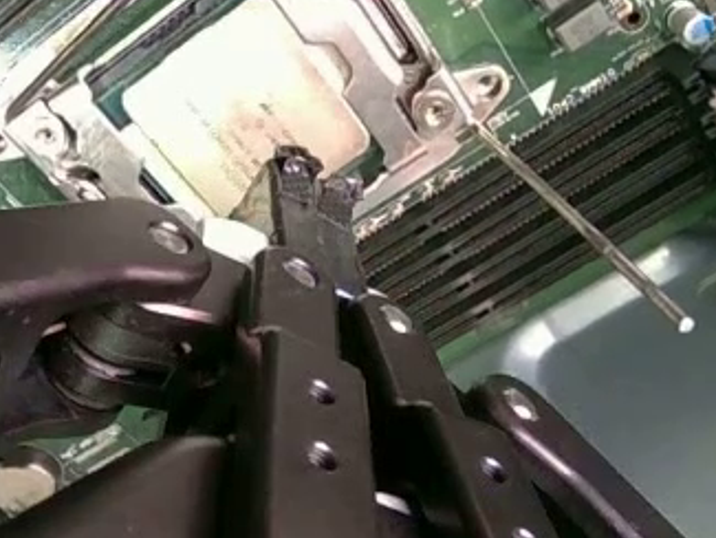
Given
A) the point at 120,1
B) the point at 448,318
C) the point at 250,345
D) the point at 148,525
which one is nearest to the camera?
the point at 148,525

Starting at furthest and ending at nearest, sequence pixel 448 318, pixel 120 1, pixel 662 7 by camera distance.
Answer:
1. pixel 448 318
2. pixel 662 7
3. pixel 120 1

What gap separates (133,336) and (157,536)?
0.039 m

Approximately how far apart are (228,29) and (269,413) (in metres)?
0.106

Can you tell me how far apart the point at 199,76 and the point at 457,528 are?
0.377ft

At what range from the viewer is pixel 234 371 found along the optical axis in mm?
104

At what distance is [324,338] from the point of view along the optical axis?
112 mm

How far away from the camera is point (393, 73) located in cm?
18.3

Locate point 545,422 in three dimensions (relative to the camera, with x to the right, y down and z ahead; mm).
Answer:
(25, 21, 126)

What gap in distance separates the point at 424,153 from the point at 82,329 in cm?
10.6

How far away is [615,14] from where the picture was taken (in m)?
0.192

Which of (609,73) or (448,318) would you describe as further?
(448,318)

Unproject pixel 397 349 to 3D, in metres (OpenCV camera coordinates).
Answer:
(0.005, 0.011, 0.124)

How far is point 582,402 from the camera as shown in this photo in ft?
0.703

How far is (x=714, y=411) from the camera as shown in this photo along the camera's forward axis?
195mm

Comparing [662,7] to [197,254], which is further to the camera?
[662,7]

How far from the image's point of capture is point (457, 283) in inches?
8.70

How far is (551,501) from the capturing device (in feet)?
0.381

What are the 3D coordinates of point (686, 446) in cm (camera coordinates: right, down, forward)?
(6.7, 3.7, 19.2)

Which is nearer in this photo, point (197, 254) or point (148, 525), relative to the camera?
point (148, 525)

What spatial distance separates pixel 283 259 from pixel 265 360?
0.106 ft

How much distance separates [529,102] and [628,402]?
2.80 inches

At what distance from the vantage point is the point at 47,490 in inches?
9.21
